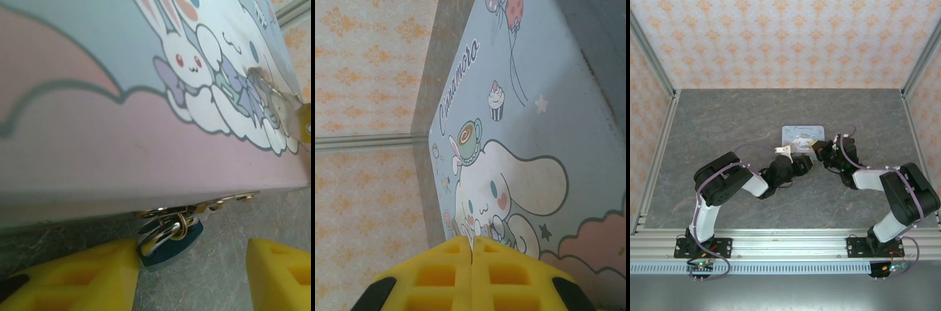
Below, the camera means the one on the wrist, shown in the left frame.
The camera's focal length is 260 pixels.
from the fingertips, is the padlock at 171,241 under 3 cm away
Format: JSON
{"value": true}
